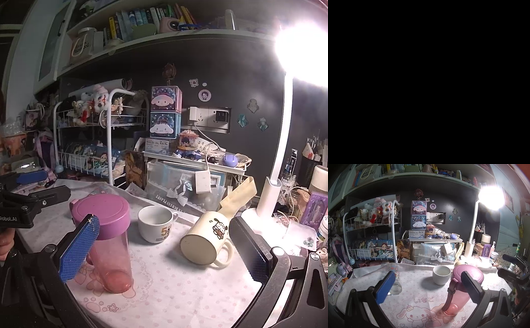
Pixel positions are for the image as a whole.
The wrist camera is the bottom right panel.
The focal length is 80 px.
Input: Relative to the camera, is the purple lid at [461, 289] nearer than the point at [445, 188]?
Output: Yes
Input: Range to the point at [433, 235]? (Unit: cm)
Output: It's 46.8 centimeters away.
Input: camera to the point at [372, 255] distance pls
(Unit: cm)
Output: I'd say 34.5 centimeters.
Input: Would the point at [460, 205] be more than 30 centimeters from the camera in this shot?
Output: Yes
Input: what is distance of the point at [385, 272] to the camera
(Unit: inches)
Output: I'd estimate 14.2 inches.
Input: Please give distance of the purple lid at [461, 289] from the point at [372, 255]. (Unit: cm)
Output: Just about 43.0 centimeters.
